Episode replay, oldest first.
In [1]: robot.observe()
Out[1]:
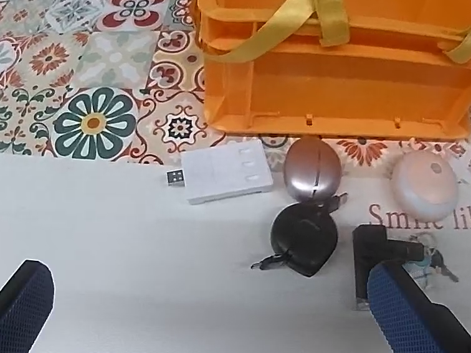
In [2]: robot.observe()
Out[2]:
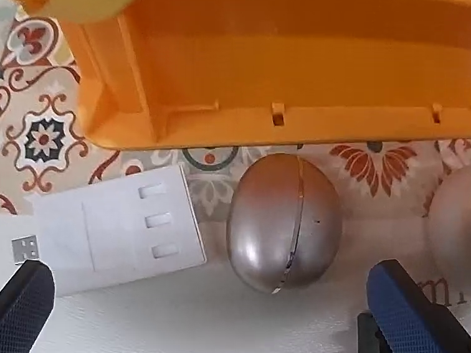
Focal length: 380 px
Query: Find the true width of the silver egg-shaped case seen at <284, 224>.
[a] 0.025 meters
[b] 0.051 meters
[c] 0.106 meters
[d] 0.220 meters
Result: b
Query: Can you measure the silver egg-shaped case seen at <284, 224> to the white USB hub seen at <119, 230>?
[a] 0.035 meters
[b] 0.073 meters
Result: b
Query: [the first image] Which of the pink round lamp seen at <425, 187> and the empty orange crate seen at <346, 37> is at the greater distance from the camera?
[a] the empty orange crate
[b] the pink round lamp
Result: b
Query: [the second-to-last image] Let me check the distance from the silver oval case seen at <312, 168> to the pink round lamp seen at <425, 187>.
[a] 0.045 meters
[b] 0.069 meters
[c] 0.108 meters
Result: c
